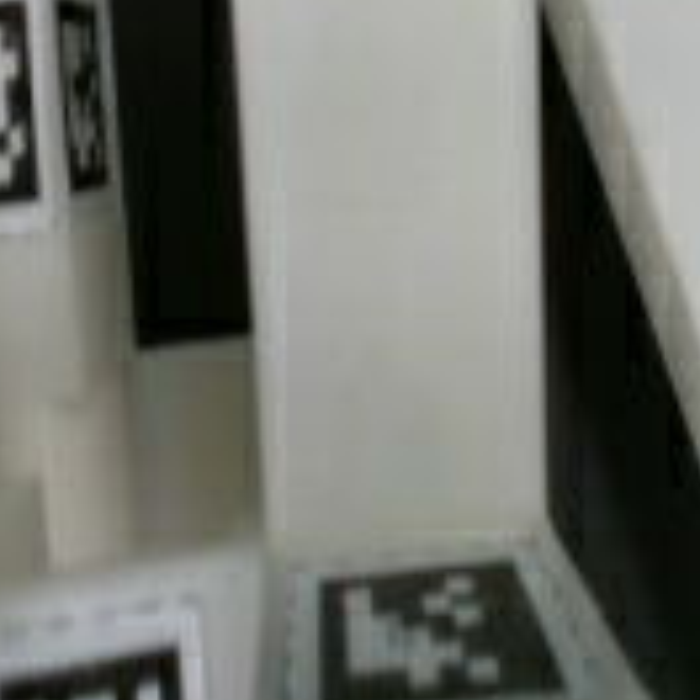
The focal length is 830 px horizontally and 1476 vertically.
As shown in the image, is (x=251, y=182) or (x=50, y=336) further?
(x=50, y=336)

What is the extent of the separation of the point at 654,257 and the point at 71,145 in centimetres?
11.4

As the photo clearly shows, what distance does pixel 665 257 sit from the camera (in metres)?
0.159

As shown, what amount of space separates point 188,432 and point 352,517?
96 mm

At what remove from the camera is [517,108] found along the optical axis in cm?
8.5

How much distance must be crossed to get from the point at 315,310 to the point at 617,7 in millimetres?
88

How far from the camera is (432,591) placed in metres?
0.074

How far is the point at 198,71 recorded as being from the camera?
0.606 feet

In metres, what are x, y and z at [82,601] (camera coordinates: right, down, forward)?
(-0.029, 0.016, 0.093)

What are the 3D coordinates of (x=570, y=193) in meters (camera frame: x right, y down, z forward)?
(0.049, -0.020, 0.186)

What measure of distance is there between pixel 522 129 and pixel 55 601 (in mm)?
58

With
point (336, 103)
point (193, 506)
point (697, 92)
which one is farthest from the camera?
point (193, 506)

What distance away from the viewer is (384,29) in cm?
8.4

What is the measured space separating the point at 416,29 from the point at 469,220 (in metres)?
0.012

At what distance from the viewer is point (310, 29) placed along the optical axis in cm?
8.4

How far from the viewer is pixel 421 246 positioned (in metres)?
0.086

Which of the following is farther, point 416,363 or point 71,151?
point 71,151

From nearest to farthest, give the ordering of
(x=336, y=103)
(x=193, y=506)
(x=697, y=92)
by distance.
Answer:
1. (x=336, y=103)
2. (x=697, y=92)
3. (x=193, y=506)

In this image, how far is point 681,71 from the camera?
15.1 cm

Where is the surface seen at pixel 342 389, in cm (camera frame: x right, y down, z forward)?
(-0.1, 0.2, 8.7)

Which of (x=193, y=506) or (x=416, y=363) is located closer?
(x=416, y=363)

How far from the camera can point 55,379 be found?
0.161m

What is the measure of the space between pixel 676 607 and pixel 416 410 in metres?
0.131
